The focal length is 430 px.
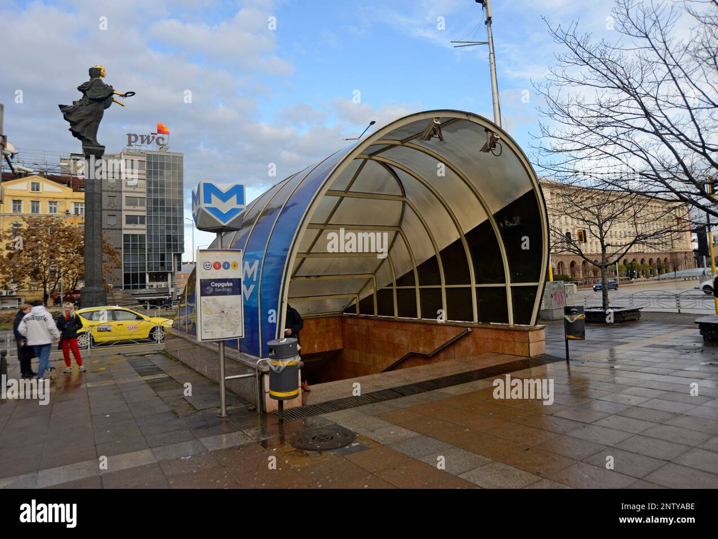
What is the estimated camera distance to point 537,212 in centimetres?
1045

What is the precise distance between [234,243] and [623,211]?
31.3 ft

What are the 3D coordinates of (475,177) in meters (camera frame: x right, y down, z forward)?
(2.84, -2.24, 10.63)

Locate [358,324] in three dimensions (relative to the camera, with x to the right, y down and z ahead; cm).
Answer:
(-1, 196, 1559)

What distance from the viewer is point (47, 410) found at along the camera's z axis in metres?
7.54

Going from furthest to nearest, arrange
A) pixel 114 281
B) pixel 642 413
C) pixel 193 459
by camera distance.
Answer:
1. pixel 114 281
2. pixel 642 413
3. pixel 193 459

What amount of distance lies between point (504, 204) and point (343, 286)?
6.42m

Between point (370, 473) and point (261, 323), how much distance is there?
146 inches

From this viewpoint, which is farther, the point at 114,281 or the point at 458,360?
the point at 114,281

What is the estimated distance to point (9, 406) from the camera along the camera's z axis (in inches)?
311

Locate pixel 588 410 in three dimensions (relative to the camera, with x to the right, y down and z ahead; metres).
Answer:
(3.27, 2.01, 6.22)

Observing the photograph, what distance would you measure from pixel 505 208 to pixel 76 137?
23.6 meters

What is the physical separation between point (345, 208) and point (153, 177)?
60477 mm

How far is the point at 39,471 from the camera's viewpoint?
486 centimetres

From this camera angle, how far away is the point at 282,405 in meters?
6.25

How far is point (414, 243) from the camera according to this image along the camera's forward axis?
1337 centimetres

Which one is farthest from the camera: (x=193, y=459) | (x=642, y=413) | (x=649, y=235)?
(x=649, y=235)

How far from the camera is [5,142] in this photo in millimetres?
12522

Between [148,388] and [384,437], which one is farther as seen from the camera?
[148,388]

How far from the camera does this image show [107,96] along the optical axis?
78.4 ft

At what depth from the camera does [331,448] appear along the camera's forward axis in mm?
5179

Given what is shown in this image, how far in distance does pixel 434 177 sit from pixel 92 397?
9092 millimetres
